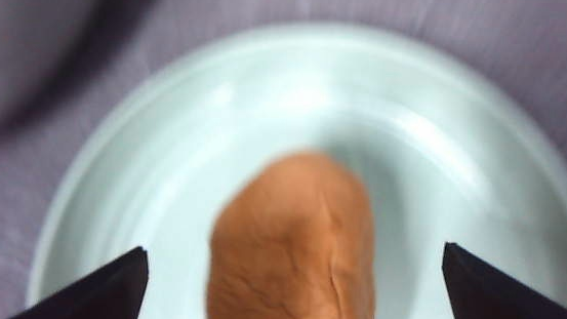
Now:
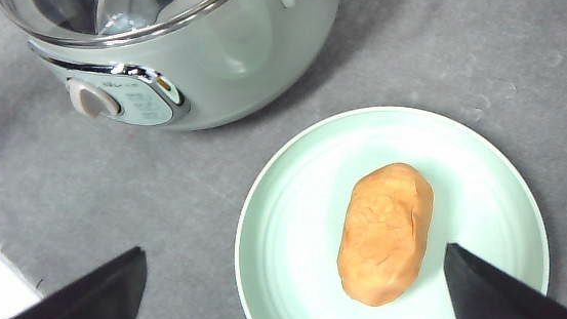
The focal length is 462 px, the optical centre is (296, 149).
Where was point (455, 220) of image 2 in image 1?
[419, 216]
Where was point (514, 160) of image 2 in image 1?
[498, 80]
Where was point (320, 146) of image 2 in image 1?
[154, 135]
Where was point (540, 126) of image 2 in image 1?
[532, 6]
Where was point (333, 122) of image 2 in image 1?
[163, 87]
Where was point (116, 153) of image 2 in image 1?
out of view
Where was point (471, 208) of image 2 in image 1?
[442, 190]
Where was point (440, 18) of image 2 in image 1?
out of view
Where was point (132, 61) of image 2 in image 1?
out of view
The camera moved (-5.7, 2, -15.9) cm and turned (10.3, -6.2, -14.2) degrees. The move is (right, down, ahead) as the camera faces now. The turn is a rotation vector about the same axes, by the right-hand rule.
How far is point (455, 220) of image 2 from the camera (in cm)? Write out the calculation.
In image 1: (419, 216)
Lens distortion: small
Corrected for the turn = (419, 216) rotated by (-10.3, 6.2, 14.2) degrees = (449, 345)
Parallax in y = 345 - 220 = 125 px
Pixels from centre = 345 - 149 = 196 px
Depth = (focal length · move down - pixels from centre · move ahead) / parallax = (462 · 2 - 196 · (-15.9)) / 125 = (924 - (-3116.4)) / 125 = 4040.4 / 125 = 32.3 cm
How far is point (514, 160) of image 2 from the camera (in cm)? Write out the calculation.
In image 1: (498, 80)
Lens distortion: small
Corrected for the turn = (498, 80) rotated by (-10.3, 6.2, 14.2) degrees = (561, 222)
Parallax in y = 222 - 160 = 62 px
Pixels from centre = 222 - 149 = 73 px
Depth = (focal length · move down - pixels from centre · move ahead) / parallax = (462 · 2 - 73 · (-15.9)) / 62 = (924 - (-1160.7)) / 62 = 2084.7 / 62 = 33.6 cm
